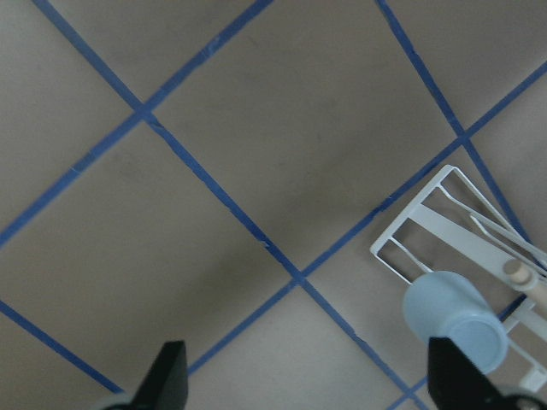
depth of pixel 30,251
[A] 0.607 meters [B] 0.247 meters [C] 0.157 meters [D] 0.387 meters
D
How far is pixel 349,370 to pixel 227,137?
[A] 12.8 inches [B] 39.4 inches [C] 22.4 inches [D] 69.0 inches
A
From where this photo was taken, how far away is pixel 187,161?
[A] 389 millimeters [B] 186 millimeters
A
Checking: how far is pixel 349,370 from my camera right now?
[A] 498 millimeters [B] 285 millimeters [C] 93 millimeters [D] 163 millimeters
A
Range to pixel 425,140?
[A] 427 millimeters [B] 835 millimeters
A
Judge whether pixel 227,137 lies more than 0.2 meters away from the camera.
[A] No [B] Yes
B
